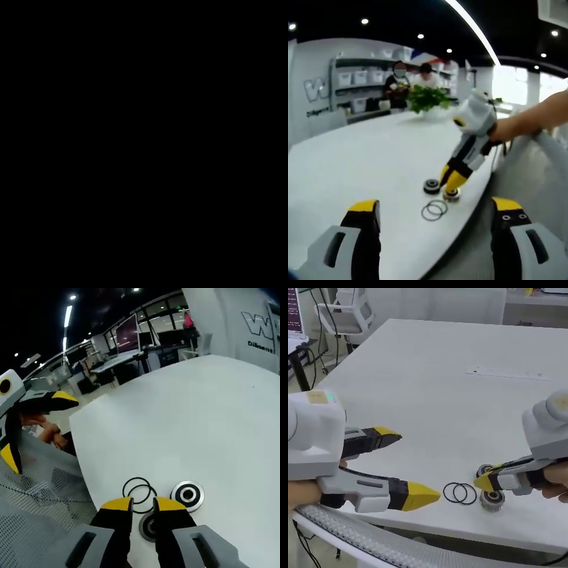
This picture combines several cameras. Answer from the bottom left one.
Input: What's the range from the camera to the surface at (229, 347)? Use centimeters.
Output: 119.7 centimeters
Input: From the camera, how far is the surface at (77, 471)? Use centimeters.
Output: 24.6 centimeters
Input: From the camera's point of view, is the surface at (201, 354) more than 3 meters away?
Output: nope
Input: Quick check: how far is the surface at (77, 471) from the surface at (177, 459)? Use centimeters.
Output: 21.7 centimeters
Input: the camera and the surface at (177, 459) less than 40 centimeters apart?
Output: yep
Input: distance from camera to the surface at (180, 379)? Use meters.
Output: 0.446 meters
